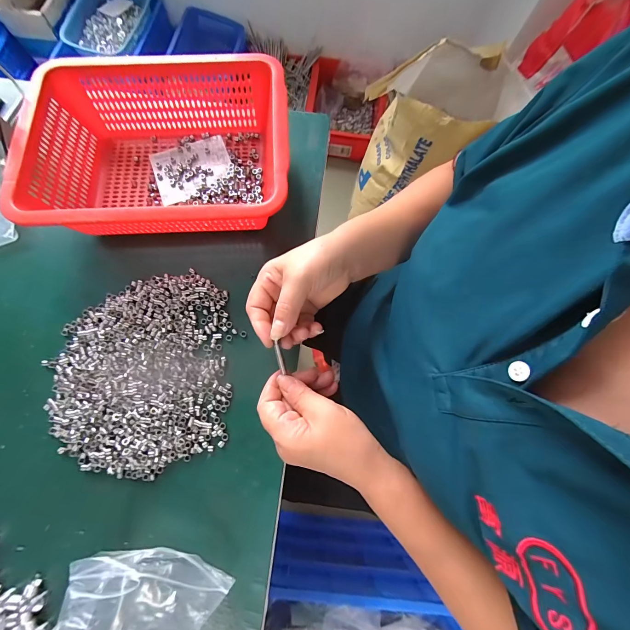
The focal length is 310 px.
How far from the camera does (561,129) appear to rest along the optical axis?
19.2 cm

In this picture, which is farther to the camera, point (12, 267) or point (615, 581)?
point (12, 267)

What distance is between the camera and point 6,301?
379 millimetres

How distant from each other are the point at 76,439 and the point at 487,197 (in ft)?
1.532

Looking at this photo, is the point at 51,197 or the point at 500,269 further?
the point at 51,197

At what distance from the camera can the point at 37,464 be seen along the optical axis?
33.4cm

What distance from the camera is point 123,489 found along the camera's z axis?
33.3 centimetres

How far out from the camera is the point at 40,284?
38.1 cm

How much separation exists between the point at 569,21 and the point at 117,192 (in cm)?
112.2

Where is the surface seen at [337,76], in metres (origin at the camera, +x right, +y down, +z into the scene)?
(0.096, -1.086, 1.326)

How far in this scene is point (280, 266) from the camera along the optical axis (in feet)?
0.978

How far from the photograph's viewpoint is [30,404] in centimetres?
34.9

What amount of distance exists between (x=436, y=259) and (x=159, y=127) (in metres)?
0.441

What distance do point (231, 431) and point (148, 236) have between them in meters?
0.274

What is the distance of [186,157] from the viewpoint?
1.397ft

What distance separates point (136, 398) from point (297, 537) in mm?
672

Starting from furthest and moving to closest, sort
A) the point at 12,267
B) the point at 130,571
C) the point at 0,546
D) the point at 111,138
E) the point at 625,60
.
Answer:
the point at 111,138 → the point at 12,267 → the point at 0,546 → the point at 130,571 → the point at 625,60

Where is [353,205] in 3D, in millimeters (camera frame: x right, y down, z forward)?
(151, -447, 1215)

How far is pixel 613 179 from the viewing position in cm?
16.1

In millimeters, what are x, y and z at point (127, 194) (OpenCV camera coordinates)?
(-267, -172, 412)

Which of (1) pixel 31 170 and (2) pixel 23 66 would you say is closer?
(1) pixel 31 170

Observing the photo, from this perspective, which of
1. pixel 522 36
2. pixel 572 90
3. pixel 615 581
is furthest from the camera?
pixel 522 36

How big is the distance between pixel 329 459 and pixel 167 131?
48.7 cm
